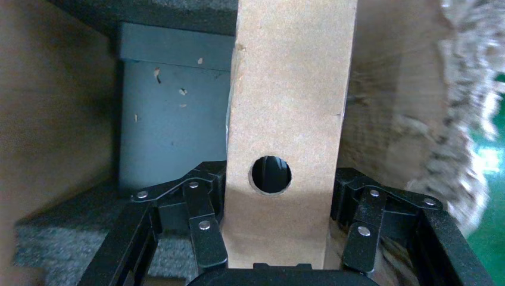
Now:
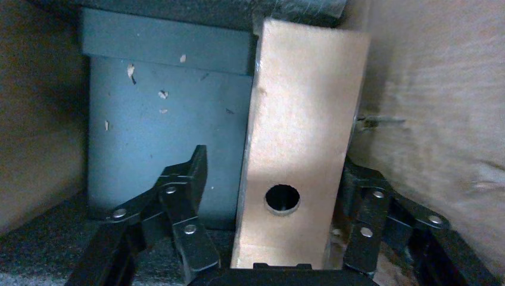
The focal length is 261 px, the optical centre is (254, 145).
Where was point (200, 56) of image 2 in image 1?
[214, 59]
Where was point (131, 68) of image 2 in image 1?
[157, 70]
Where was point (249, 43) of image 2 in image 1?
hidden
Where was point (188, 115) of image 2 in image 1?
[203, 108]
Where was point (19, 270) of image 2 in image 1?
[73, 227]
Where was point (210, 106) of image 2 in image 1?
[222, 101]
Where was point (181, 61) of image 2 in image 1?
[199, 63]
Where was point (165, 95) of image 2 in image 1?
[184, 92]
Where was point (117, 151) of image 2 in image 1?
[144, 139]
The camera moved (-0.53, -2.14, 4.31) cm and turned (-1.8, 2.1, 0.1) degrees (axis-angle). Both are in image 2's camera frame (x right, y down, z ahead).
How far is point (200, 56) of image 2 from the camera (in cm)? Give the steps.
Match in image 1: (214, 59)
Lens distortion: small
Corrected for the turn = (214, 59) rotated by (1.8, -2.1, -0.1) degrees = (203, 49)
Shift in y = 49 - 56 = -7 px, too small to triangulate
Estimated depth ~ 22.5 cm
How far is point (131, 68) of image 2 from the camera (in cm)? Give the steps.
Match in image 1: (157, 70)
Lens distortion: small
Corrected for the turn = (157, 70) rotated by (1.8, -2.1, -0.1) degrees = (145, 60)
Shift in x = 145 - 131 = 14 px
Pixels from centre = 145 - 254 = -109 px
Depth = (focal length * move right - pixels from centre * move ahead) / shift = (261 * (-0.53) - (-109) * 4.31) / 14 = (-138.33 - (-469.79)) / 14 = 331.46 / 14 = 23.7 cm
